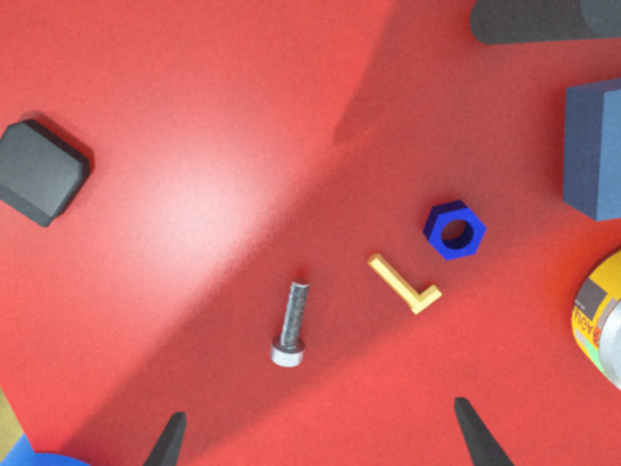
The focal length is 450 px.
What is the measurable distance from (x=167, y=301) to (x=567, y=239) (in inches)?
8.71

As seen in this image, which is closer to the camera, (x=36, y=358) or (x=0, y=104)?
(x=0, y=104)

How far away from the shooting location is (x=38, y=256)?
242 millimetres

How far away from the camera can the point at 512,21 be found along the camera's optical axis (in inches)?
6.09

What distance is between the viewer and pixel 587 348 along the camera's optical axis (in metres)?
0.24

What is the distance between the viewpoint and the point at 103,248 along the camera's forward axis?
240mm

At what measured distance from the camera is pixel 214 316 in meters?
0.26

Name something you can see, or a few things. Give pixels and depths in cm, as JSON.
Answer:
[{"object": "hex key", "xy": [403, 285], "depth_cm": 23.9}, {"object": "plug", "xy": [35, 172], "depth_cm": 21.3}, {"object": "cylinder", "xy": [557, 19], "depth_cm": 12.7}, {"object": "nut", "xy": [462, 241], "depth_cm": 22.8}, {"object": "bolt", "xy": [289, 341], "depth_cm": 24.4}]

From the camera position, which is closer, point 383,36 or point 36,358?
point 383,36

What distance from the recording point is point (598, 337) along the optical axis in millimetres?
223

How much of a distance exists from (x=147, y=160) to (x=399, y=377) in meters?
0.19

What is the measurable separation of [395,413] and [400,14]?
22.8 cm

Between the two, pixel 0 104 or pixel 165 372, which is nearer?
pixel 0 104

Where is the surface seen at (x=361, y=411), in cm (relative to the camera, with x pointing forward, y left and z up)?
(28.0, -3.2, -11.2)

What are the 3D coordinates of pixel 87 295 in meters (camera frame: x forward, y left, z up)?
(0.251, 0.123, -0.035)

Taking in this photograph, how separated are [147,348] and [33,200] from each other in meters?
0.10

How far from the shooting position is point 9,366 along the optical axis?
269 millimetres

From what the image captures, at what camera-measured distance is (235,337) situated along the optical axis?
10.24 inches
